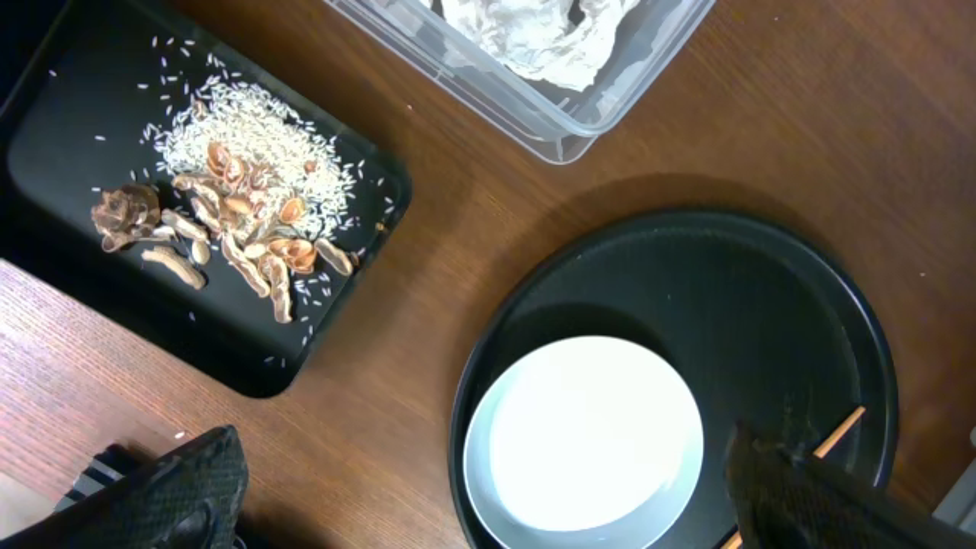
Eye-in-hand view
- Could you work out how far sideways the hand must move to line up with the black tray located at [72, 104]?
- Left by 279 mm
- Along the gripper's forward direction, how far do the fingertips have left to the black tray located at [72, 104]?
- 273 mm
